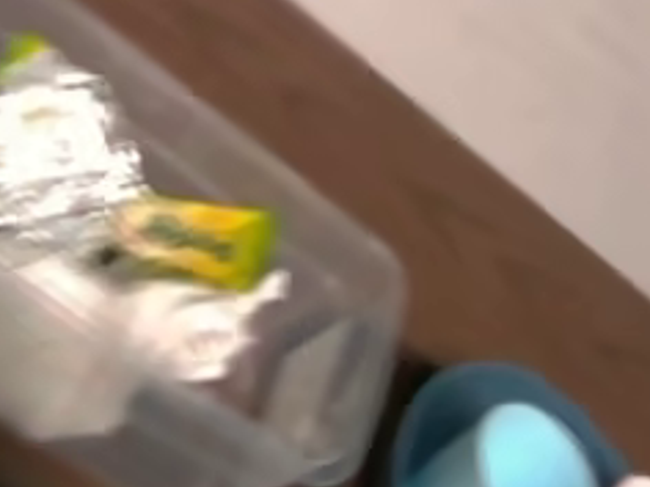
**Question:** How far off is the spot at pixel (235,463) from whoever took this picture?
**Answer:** The depth is 335 mm.

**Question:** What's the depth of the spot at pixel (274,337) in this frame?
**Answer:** 456 mm from the camera.

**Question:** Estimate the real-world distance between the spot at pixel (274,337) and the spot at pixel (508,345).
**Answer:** Roughly 208 mm.

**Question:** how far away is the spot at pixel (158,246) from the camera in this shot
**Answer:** That's 381 mm.

